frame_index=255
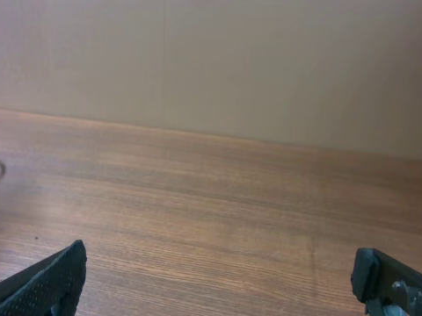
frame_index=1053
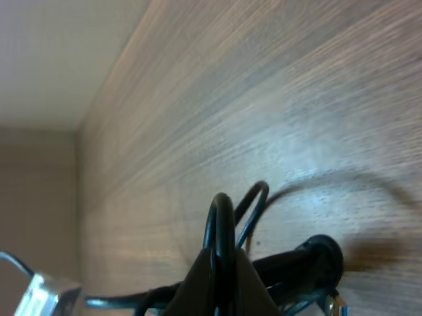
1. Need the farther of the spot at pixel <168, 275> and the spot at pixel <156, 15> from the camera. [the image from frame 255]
spot at pixel <156, 15>
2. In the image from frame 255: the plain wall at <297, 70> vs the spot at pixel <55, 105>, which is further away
spot at pixel <55, 105>
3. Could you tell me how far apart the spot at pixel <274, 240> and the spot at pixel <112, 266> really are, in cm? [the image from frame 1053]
44.6
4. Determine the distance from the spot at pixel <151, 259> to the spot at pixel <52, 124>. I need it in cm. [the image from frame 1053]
61.8
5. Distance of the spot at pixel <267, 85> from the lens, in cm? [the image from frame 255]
57.9
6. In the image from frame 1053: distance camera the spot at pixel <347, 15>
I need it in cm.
17.6
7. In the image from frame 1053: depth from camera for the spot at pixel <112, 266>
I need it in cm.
56.6
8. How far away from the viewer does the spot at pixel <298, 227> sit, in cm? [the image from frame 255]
37.8
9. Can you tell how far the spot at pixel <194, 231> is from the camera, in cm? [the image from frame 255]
36.2
